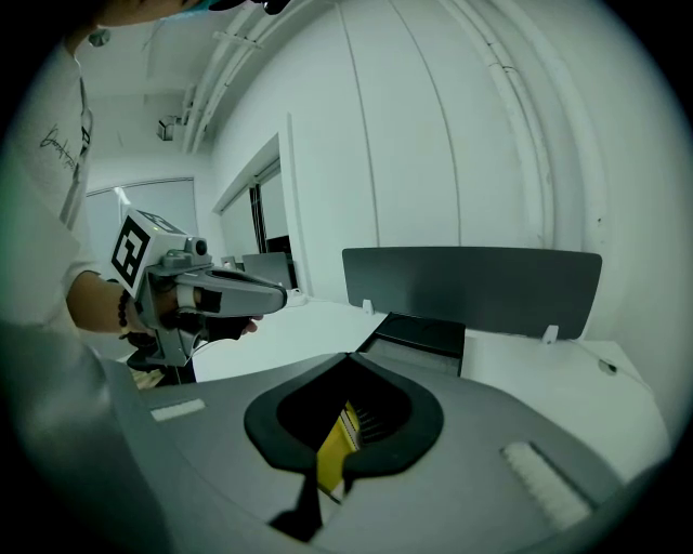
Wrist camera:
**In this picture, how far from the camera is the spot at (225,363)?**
roughly 0.392 metres

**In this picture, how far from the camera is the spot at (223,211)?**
roughly 2.157 metres

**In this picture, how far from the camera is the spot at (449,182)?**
roughly 0.436 metres

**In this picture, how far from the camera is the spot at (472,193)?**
roughly 0.406 metres

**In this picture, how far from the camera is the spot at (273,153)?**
roughly 1.028 metres

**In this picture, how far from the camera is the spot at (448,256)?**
roughly 0.396 metres

